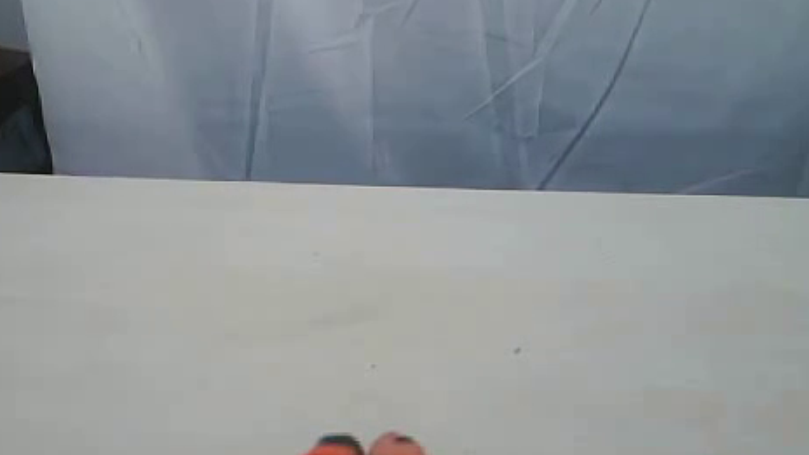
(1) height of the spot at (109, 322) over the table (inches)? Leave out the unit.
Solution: 0.0
